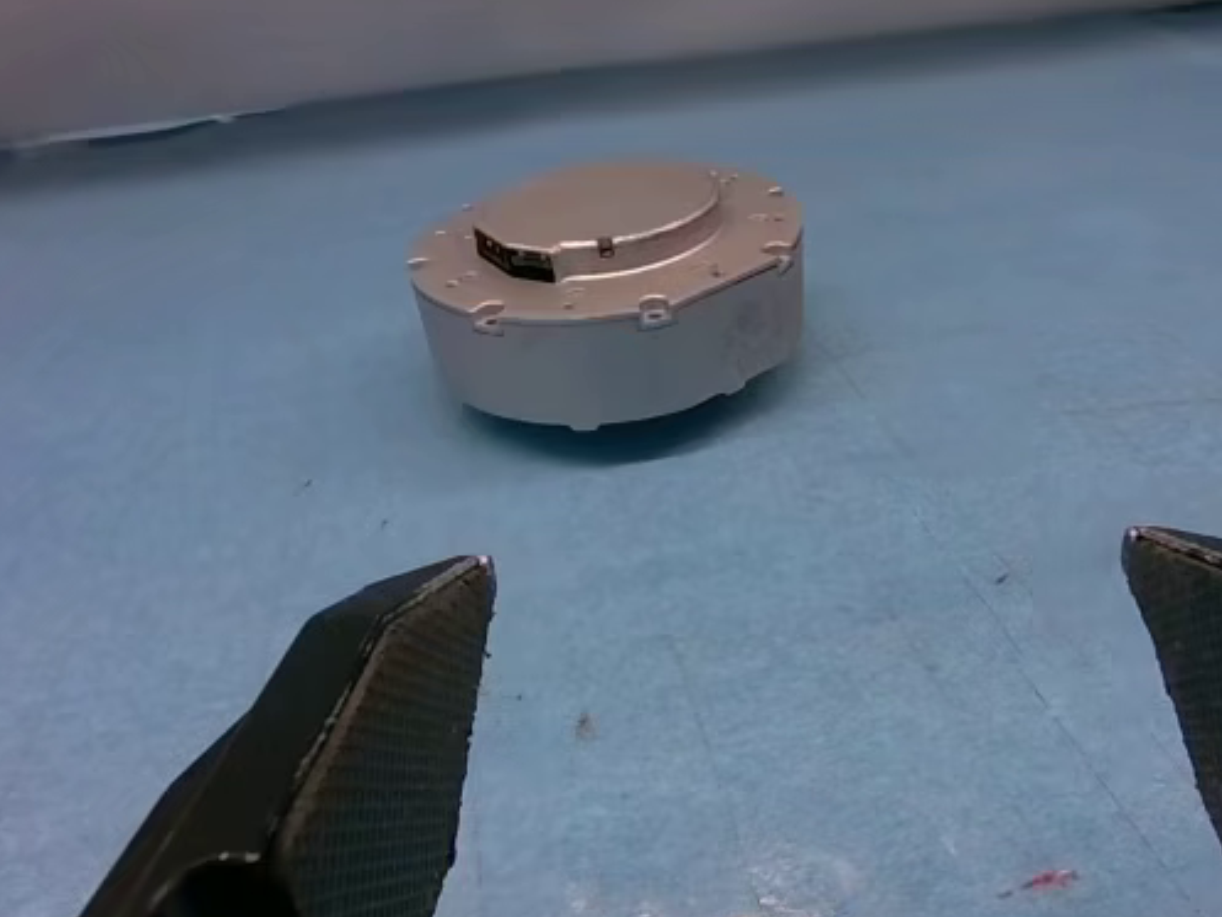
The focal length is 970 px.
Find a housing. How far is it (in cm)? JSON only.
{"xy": [611, 338], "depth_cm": 22.6}
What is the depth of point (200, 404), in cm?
26.8
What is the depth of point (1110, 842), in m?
0.150
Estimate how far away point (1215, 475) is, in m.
0.219
